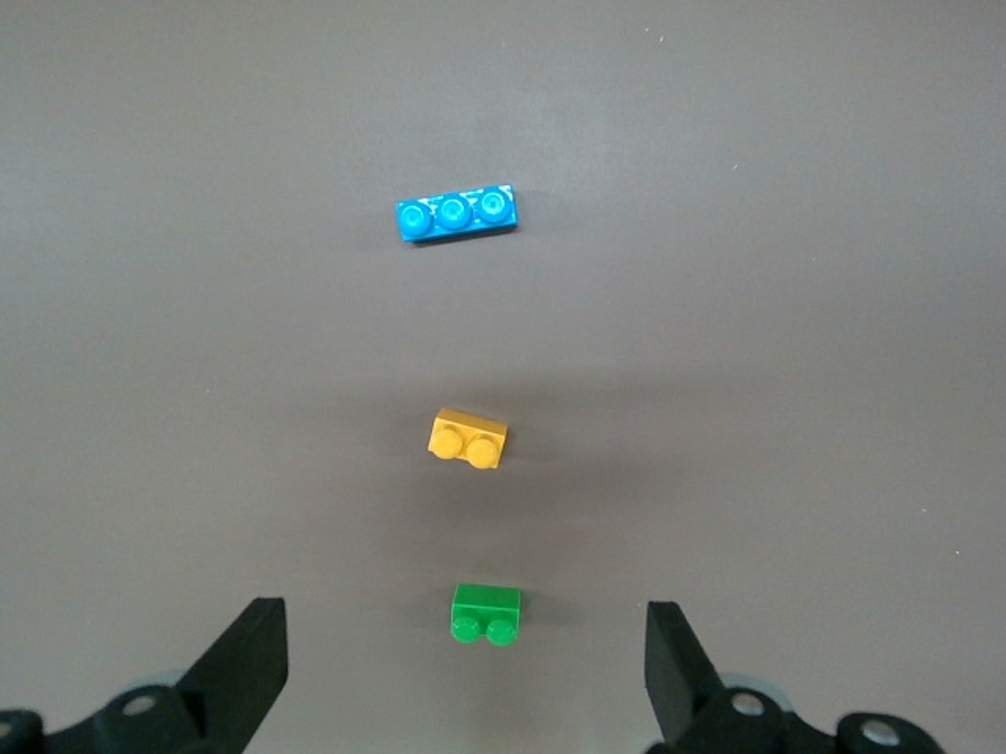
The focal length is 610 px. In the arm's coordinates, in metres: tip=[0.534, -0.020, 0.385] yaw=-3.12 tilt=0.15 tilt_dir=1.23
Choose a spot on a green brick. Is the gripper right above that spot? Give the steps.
Green brick: pixel (483, 611)
Spot straight below the gripper: (519, 354)
Gap right in the picture ≈ -0.036 m
Gap up in the picture ≈ -0.232 m
Picture right, in the arm's axes = (cos(yaw), sin(yaw)) = (cos(-3.12), sin(-3.12)) = (-1.000, -0.022)
Picture up, in the arm's axes = (-sin(yaw), cos(yaw)) = (0.022, -1.000)
Move = gap right × picture right + gap up × picture up = -0.036 × (-1.000, -0.022) + (-0.232) × (0.022, -1.000) = (0.031, 0.233) m
Goal = tip + move = (0.534, -0.020) + (0.031, 0.233) = (0.565, 0.213) m
Length of the move = √(0.031² + 0.233²) = 0.235 m
Lined up (within 0.02 m)? 0.235 ≥ 0.02, so no
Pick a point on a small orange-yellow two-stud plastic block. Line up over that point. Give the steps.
Small orange-yellow two-stud plastic block: pixel (462, 435)
Spot straight below the gripper: (519, 354)
Gap right in the picture ≈ -0.047 m
Gap up in the picture ≈ -0.061 m
Picture right, in the arm's axes = (cos(yaw), sin(yaw)) = (cos(-3.12), sin(-3.12)) = (-1.000, -0.022)
Picture up, in the arm's axes = (-sin(yaw), cos(yaw)) = (0.022, -1.000)
Move = gap right × picture right + gap up × picture up = -0.047 × (-1.000, -0.022) + (-0.061) × (0.022, -1.000) = (0.046, 0.062) m
Goal = tip + move = (0.534, -0.020) + (0.046, 0.062) = (0.580, 0.042) m
Length of the move = √(0.046² + 0.062²) = 0.077 m
Lined up before the move (within 0.02 m)? 0.077 ≥ 0.02, so no
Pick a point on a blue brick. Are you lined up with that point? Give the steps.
Blue brick: pixel (477, 211)
Spot straight below the gripper: (519, 354)
Gap right in the picture ≈ -0.029 m
Gap up in the picture ≈ 0.122 m
Picture right, in the arm's axes = (cos(yaw), sin(yaw)) = (cos(-3.12), sin(-3.12)) = (-1.000, -0.022)
Picture up, in the arm's axes = (-sin(yaw), cos(yaw)) = (0.022, -1.000)
Move = gap right × picture right + gap up × picture up = -0.029 × (-1.000, -0.022) + 0.122 × (0.022, -1.000) = (0.032, -0.121) m
Goal = tip + move = (0.534, -0.020) + (0.032, -0.121) = (0.566, -0.141) m
Length of the move = √(0.032² + (-0.121)²) = 0.125 m
Lined up (within 0.02 m)? 0.125 ≥ 0.02, so no
